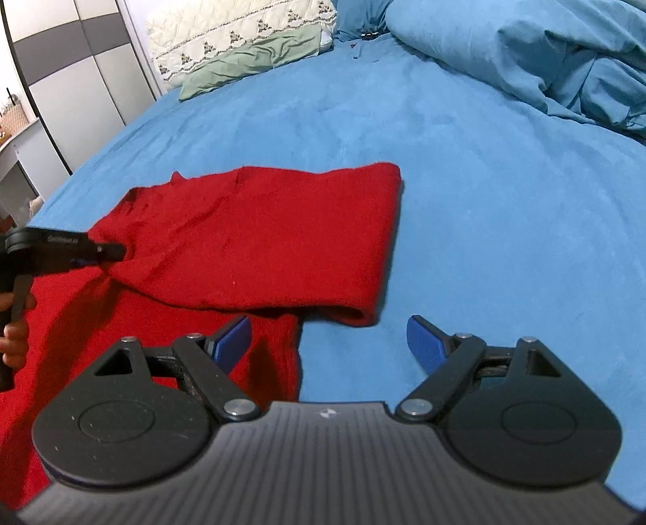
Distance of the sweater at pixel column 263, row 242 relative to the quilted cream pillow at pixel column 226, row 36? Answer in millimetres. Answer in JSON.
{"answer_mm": 1570}
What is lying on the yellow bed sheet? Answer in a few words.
The sheet is blue; a red garment lies on it.
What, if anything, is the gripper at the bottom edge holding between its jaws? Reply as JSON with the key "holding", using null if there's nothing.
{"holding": null}
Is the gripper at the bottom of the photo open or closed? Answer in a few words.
It's open.
